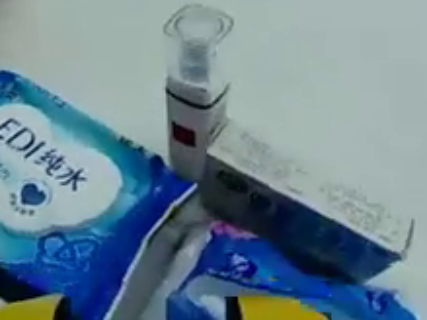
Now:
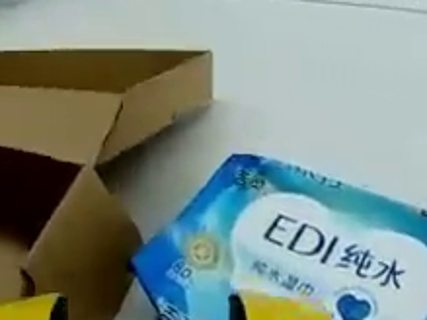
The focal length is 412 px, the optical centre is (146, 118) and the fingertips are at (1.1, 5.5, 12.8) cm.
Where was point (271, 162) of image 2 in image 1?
[23, 80]
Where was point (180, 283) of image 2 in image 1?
out of view
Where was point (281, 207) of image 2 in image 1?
[15, 113]
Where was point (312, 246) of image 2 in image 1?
[23, 144]
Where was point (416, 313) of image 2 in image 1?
[83, 213]
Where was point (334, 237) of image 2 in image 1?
[42, 141]
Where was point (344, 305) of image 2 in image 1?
[25, 191]
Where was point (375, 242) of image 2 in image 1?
[72, 152]
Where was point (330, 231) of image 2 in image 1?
[41, 136]
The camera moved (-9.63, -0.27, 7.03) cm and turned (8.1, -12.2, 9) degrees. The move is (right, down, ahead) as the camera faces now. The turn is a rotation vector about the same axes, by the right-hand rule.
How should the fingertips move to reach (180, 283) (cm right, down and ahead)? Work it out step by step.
Same point in image 1: out of view, so can't triangulate
Depth by eye ≈ 18.6 cm
Right of the camera ≈ 1.6 cm
Down from the camera ≈ 8.0 cm
Offset = (right, down, depth) - fingertips = (1.6, 8.0, 18.6) - (1.1, 5.5, 12.8) = (0.5, 2.5, 5.8) cm
Between the fingers? no
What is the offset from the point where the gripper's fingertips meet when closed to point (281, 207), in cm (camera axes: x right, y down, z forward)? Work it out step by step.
Same point in image 1: (15, 113)
Lens distortion: too large to triangulate
Depth by eye ≈ 20.3 cm
Right of the camera ≈ 7.1 cm
Down from the camera ≈ 4.7 cm
Offset = (right, down, depth) - fingertips = (7.1, 4.7, 20.3) - (1.1, 5.5, 12.8) = (6.0, -0.8, 7.5) cm
Between the fingers? no
